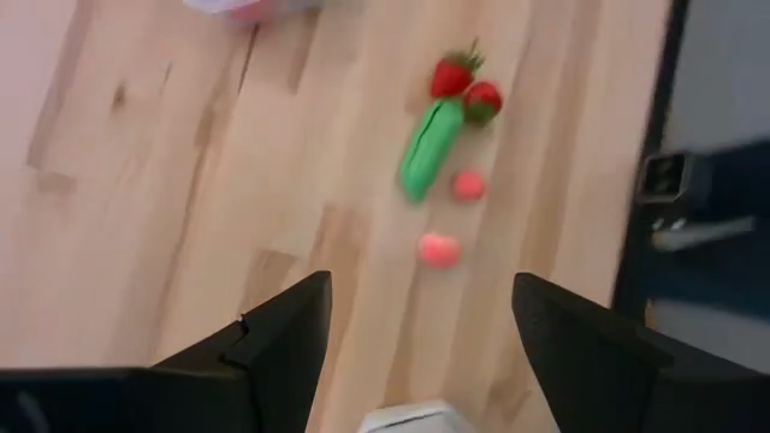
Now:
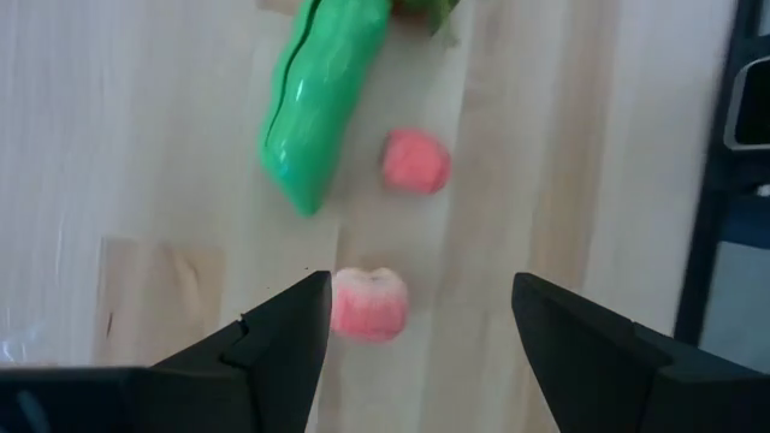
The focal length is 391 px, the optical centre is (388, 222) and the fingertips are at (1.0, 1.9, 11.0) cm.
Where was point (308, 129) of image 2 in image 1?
[425, 163]
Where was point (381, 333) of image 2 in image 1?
[443, 267]
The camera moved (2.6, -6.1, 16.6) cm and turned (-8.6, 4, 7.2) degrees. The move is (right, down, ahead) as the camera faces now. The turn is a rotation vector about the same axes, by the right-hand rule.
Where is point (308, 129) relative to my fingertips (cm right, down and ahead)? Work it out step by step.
Same point in image 1: (425, 163)
Lens distortion: small
Without the rotation = (425, 163) rotated by (8.6, -4, -7.2) degrees = (387, 99)
Disparity in x = 387 - 308 = 79 px
Pixels from centre = 387 - 388 = -1 px
Depth = (focal length * move right - pixels from centre * move ahead) / disparity = (391 * 2.6 - (-1) * 16.6) / 79 = (1016.6 - (-16.6)) / 79 = 1033.2 / 79 = 13.1 cm
Right of the camera = (x - centre x) * depth / focal length = (308 - 388) * 13.1 / 391 = -2.7 cm
Down from the camera = (y - centre y) * depth / focal length = (129 - 222) * 13.1 / 391 = -3.1 cm
Offset = (right, down, depth) - fingertips = (-2.7, -3.1, 13.1) - (1.0, 1.9, 11.0) = (-3.7, -5.0, 2.1) cm
Would closing now pinch that exact spot? no
